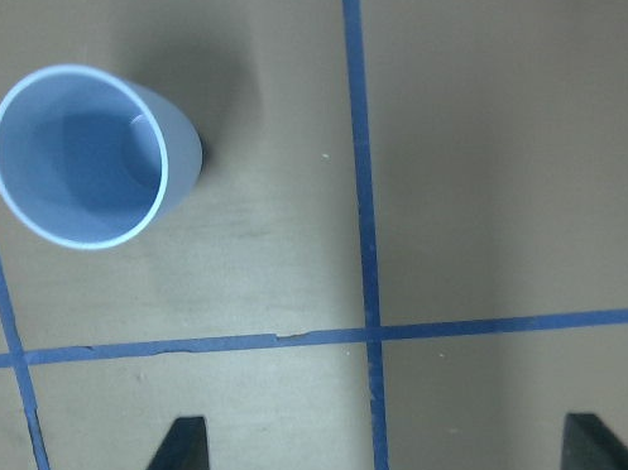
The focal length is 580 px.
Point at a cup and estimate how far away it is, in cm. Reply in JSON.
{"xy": [94, 156], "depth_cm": 34.6}
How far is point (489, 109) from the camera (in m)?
0.364
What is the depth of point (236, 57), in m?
0.359
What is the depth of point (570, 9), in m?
0.351
